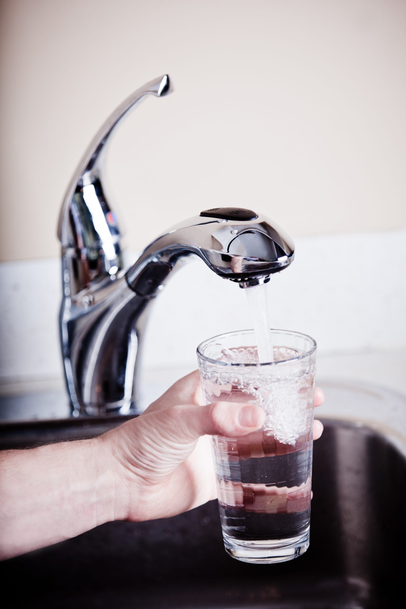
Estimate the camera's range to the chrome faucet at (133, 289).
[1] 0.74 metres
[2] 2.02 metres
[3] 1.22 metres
[1]
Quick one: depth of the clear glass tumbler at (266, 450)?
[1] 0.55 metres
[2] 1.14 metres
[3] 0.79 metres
[1]
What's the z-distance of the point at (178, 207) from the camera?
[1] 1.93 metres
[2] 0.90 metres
[2]
